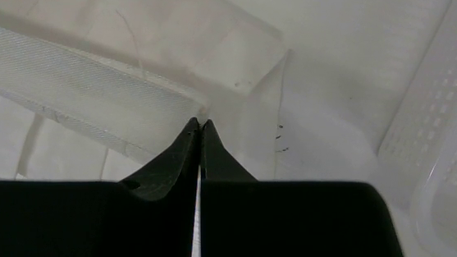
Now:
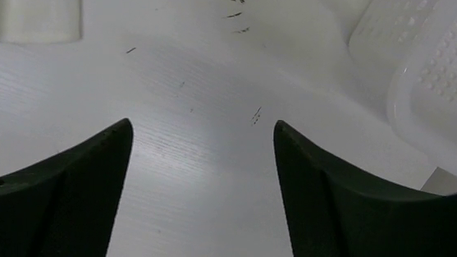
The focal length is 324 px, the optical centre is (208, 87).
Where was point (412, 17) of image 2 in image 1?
[424, 144]
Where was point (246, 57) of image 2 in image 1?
[288, 170]
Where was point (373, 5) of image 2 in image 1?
[395, 124]
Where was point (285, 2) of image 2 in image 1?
[317, 125]
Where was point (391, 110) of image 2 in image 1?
[414, 229]
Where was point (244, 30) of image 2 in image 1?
[285, 149]
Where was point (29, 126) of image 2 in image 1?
hidden
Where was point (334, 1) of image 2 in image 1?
[360, 121]
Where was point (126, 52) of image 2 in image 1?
hidden
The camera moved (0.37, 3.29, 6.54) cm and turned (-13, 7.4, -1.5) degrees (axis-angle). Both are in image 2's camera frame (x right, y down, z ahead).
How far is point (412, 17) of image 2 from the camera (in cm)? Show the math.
In image 1: (424, 144)
Lens distortion: too large to triangulate
Estimated depth ≈ 19.6 cm
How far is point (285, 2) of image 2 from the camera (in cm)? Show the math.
In image 1: (317, 125)
Lens distortion: small
With the camera's turn undone = (317, 125) rotated by (13, -7.4, 1.5) degrees = (272, 53)
Shift in y = 53 − 2 = 51 px
Pixels from centre = 53 − 87 = -34 px
Depth = (focal length × move down − pixels from centre × move ahead) ÷ shift = (324 × 3.29 − (-34) × 6.54) ÷ 51 = (1065.96 − (-222.36)) ÷ 51 = 1288.32 ÷ 51 = 25.3 cm
